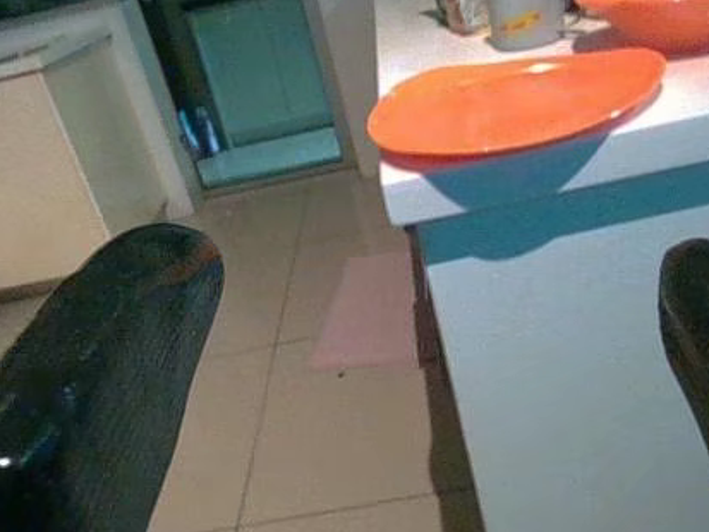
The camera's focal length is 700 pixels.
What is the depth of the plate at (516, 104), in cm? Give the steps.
Physical span ≈ 21.5 cm
Edge pixels: (368, 120), (654, 91)
Span in the image = √((654 - 368)² + (120 - 91)²) = 287 px
Depth = focal length · physical span / span in the image = 700 · 21.5 / 287 = 52.4 cm
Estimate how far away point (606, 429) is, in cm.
59.5
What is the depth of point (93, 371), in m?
0.07
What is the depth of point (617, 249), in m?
0.52
